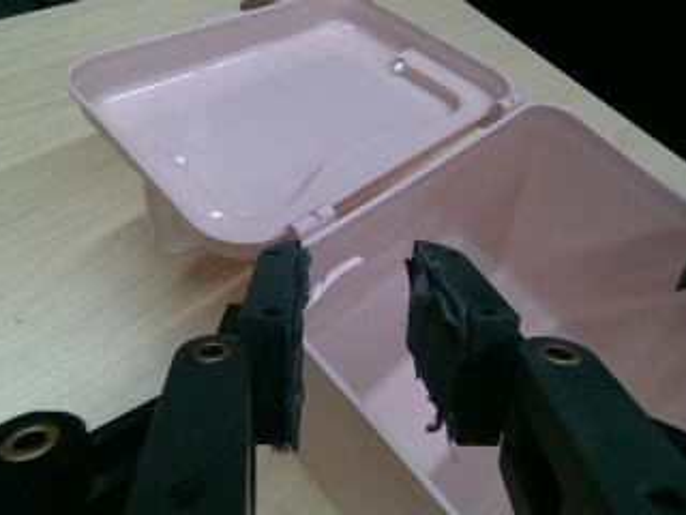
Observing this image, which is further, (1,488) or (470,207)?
(470,207)

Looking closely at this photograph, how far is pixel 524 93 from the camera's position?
506mm

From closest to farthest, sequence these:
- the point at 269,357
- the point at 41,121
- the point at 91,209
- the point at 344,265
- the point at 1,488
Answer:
the point at 1,488, the point at 269,357, the point at 344,265, the point at 91,209, the point at 41,121

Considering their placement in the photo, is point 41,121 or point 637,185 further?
point 41,121

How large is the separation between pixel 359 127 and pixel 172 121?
0.105 m

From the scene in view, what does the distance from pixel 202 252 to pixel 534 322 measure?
0.787 feet

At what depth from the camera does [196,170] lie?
231 millimetres

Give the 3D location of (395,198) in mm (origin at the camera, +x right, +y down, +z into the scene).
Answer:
(23, -26, 211)

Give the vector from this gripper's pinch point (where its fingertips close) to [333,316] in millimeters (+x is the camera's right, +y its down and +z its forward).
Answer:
(-10, 31, 191)

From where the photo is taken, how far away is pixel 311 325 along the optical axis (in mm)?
294

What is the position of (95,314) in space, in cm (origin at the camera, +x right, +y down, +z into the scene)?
(-14.8, 3.4, 27.0)

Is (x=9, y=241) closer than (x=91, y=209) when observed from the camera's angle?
Yes

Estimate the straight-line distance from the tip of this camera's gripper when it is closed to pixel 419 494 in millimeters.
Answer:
82

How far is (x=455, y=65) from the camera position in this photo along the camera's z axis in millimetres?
306

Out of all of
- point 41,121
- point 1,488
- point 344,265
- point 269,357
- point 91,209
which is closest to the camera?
point 1,488

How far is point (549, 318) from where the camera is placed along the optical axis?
1.138 feet

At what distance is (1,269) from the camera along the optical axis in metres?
0.268

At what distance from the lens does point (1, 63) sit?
1.151ft

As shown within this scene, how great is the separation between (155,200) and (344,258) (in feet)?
0.338

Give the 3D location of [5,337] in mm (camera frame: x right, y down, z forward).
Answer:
(-190, 45, 249)

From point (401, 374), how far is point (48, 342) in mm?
211

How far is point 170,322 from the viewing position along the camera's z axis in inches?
10.97

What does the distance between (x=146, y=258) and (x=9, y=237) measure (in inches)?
3.33

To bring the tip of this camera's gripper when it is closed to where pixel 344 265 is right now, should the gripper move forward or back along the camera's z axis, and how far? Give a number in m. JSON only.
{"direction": "forward", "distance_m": 0.120}

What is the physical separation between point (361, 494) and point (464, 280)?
0.505 ft

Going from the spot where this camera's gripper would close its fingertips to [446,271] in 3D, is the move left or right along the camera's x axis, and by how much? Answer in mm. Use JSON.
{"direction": "right", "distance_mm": 17}

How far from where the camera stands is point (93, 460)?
2.38 inches
